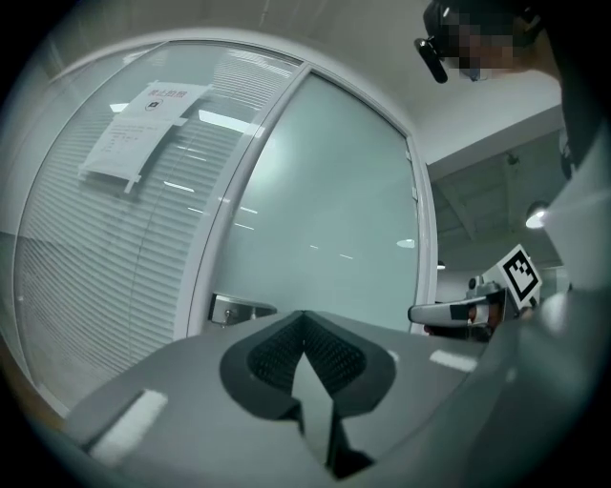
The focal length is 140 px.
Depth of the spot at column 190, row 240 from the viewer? 28 cm or so.
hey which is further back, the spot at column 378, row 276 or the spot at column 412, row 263 I'd go with the spot at column 412, row 263.
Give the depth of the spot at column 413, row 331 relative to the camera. I'd say 54 cm.
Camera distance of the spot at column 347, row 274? Somewhere near 45 cm.
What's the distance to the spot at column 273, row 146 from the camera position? About 42 cm from the camera.
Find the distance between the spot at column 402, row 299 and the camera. That's 55 cm.
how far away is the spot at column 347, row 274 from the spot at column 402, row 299 Straight line: 35 cm.
